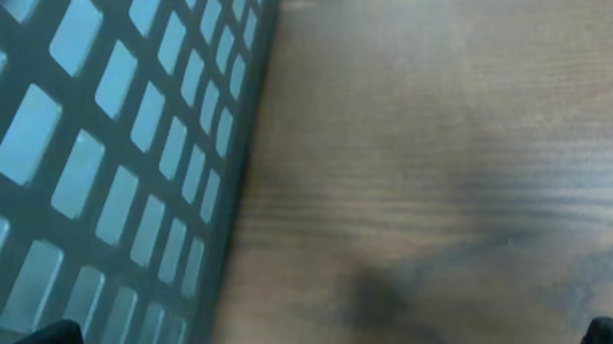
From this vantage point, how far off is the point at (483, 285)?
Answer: About 24.6 cm.
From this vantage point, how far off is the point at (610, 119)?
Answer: About 26.5 cm.
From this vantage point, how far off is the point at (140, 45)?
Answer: About 18.3 cm.
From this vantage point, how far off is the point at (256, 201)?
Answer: About 30.6 cm.
